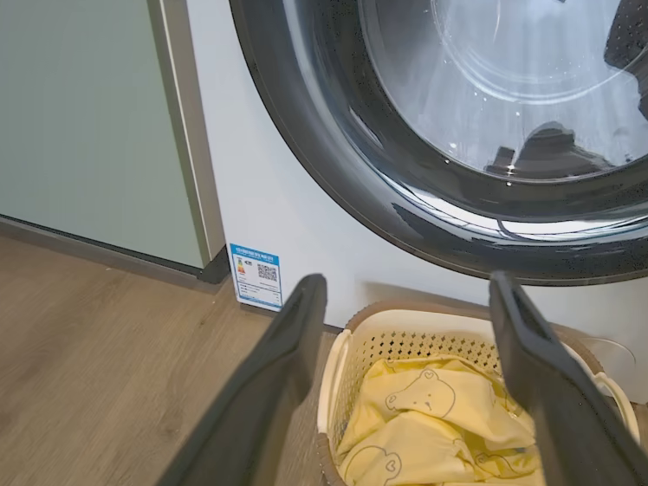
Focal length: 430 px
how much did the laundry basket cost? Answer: can't tell from a photo
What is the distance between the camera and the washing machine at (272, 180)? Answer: Approximately 48 centimetres
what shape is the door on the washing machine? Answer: the door is round.
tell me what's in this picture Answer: two dark gripper fingers reach toward a cream basket of yellow fabric sitting in front of a white washing machine on a wood-look floor.
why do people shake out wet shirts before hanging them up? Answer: it helps get rid of wrinkles so they dry smoother.
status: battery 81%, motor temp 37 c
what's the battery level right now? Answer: the battery is at 81%.
